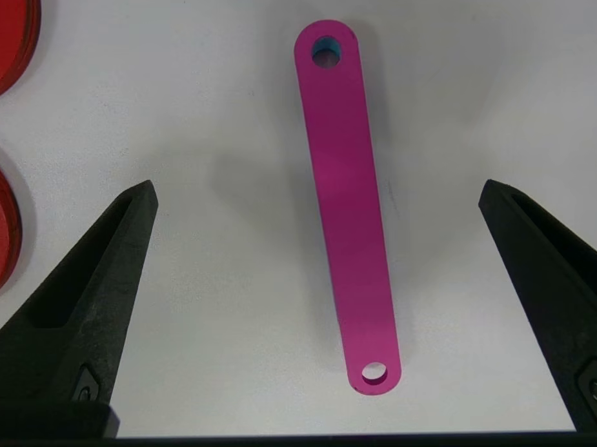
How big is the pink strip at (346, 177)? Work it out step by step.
Real size ≈ 12.9 cm
Opposite edges: (321, 20), (381, 393)
Size in pixels = sqrt((381 - 321)^2 + (393 - 20)^2) = 378 px
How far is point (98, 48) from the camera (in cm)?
13.6
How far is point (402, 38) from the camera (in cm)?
13.7
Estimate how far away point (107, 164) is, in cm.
14.4
